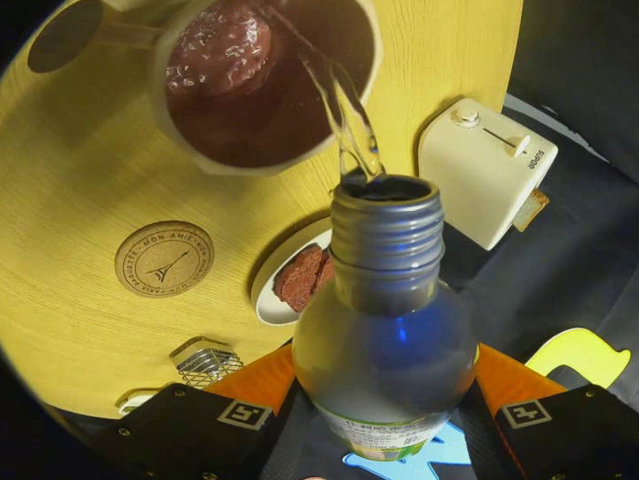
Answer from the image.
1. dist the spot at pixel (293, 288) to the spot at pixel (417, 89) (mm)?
about 336 millimetres
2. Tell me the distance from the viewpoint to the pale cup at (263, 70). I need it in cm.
about 15.9 centimetres
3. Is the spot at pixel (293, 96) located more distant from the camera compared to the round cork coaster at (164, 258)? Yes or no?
no
